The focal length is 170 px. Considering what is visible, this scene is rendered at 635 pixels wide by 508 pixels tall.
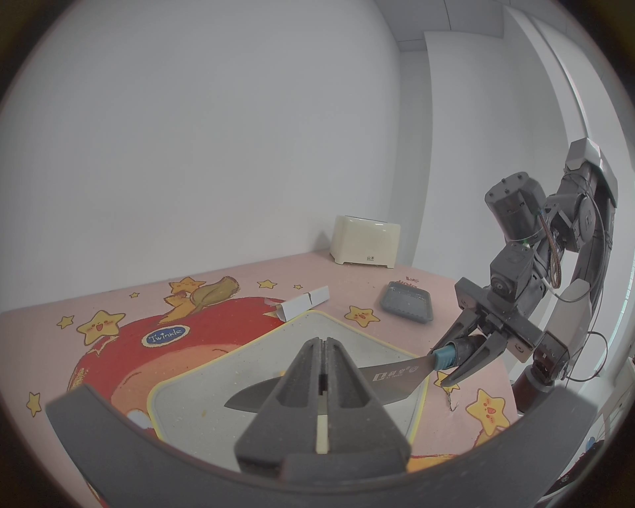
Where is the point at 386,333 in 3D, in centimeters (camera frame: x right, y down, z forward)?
(10.9, 12.6, 24.4)

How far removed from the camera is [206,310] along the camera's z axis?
0.23 meters

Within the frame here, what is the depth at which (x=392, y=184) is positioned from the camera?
1.33 metres

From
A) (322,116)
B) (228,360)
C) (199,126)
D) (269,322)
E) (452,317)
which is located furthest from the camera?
(322,116)

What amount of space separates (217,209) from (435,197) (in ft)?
4.18

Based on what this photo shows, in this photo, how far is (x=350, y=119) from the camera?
0.66m

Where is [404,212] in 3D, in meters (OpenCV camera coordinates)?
(0.743, -0.342, 1.345)

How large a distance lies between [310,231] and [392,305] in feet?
1.35

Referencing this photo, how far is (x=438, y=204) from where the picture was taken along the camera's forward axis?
3.334 feet

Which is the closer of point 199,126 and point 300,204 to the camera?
point 199,126

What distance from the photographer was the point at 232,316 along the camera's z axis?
0.23 m

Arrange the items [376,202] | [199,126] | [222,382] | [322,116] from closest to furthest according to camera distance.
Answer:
[222,382]
[199,126]
[322,116]
[376,202]

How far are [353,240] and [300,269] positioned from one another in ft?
0.65

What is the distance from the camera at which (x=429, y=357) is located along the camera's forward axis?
0.09 meters

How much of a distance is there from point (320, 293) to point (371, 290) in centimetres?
15.1

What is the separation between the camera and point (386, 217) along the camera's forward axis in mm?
1360

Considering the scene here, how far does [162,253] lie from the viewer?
0.892ft

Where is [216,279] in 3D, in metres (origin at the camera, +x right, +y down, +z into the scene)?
(-0.214, 0.057, 0.335)

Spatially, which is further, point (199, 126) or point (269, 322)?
point (199, 126)

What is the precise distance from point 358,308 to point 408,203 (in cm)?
132.1

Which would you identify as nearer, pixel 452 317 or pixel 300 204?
pixel 452 317

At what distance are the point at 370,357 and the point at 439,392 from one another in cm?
9.3

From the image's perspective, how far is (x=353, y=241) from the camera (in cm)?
54.9
